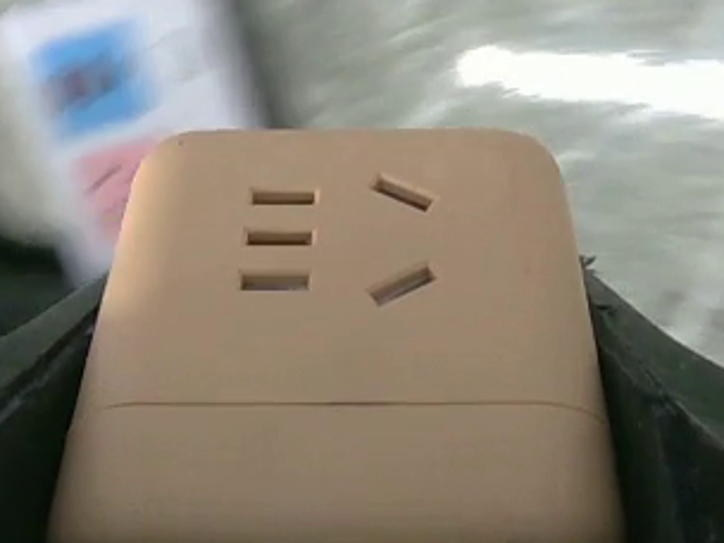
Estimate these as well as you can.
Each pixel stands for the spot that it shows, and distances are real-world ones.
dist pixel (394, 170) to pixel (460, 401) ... 0.03 m
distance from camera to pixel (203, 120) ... 0.37 m
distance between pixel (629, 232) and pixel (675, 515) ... 0.21 m
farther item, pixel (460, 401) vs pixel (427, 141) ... Pixel (427, 141)
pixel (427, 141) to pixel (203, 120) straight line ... 0.26 m
